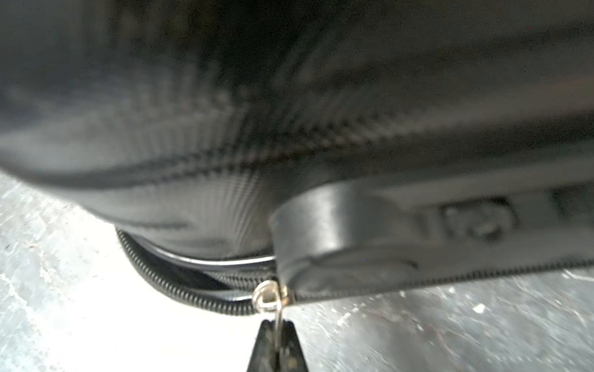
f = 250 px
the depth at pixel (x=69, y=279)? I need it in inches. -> 7.9 inches
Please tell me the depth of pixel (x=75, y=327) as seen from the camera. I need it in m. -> 0.185 metres
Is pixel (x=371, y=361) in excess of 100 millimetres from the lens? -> yes
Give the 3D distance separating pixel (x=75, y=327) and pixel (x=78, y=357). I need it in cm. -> 2.1 centimetres
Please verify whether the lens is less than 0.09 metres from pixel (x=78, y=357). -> no
